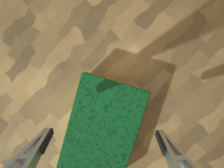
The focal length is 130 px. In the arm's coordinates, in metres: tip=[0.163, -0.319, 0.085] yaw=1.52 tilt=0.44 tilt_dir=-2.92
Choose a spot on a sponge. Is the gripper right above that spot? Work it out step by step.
Sponge: pixel (102, 130)
Spot straight below the gripper: (108, 121)
Gap right in the picture ≈ -0.006 m
Gap up in the picture ≈ -0.009 m
Picture right, in the arm's axes = (cos(yaw), sin(yaw)) = (cos(1.52), sin(1.52)) = (0.051, 0.999)
Picture up, in the arm's axes = (-sin(yaw), cos(yaw)) = (-0.999, 0.051)
Move = gap right × picture right + gap up × picture up = -0.006 × (0.051, 0.999) + (-0.009) × (-0.999, 0.051) = (0.009, -0.006) m
Target = tip + move = (0.163, -0.319) + (0.009, -0.006) = (0.172, -0.325) m
Length of the move = √(0.009² + (-0.006)²) = 0.011 m
Lined up (within 0.02 m)? 0.011 < 0.02, so yes
